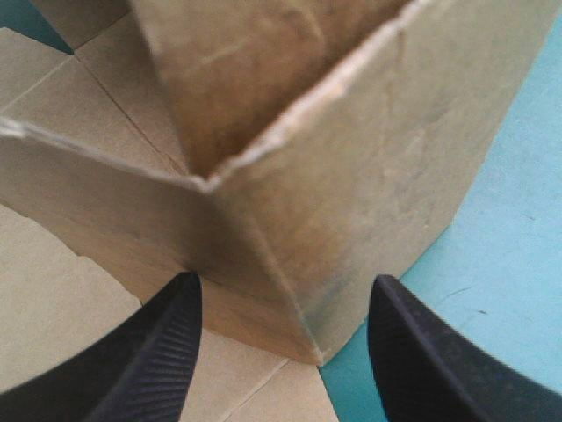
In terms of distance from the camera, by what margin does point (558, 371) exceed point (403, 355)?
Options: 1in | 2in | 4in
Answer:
4in
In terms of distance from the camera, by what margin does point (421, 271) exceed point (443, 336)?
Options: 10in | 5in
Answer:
5in
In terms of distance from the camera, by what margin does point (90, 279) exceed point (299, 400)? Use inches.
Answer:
2in
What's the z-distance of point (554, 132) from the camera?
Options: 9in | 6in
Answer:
9in
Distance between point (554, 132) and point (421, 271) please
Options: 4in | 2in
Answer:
4in
